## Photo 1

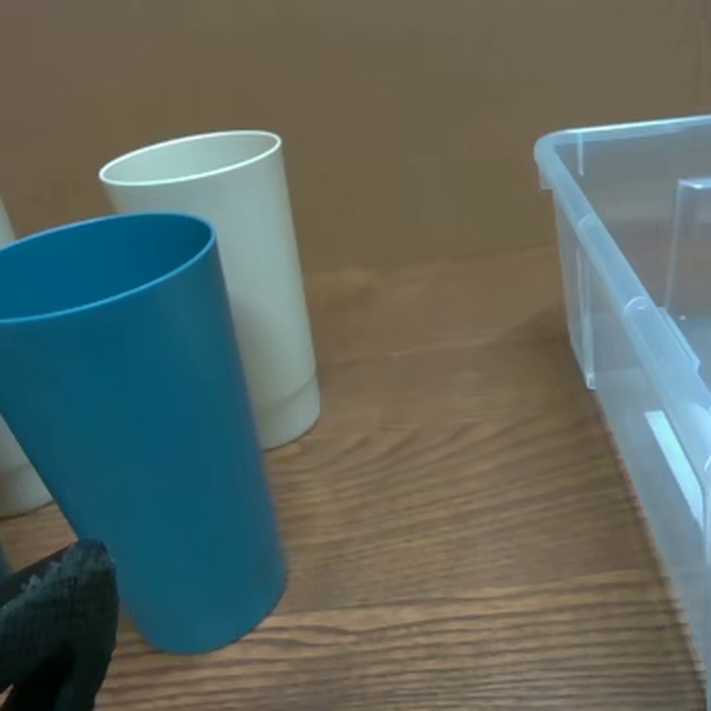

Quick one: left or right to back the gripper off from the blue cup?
right
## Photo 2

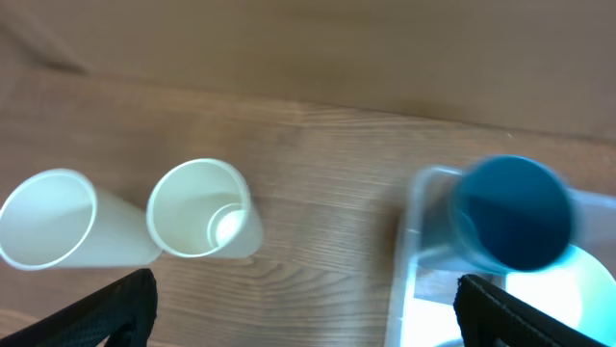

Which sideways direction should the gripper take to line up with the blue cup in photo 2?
right
